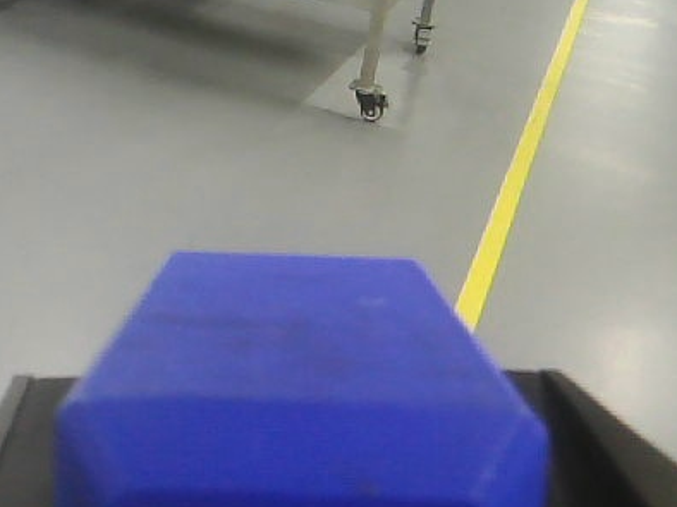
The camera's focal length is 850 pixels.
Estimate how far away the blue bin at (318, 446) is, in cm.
7.6
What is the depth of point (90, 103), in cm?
244.7
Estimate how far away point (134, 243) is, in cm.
187.8
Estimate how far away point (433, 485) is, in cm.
7.0
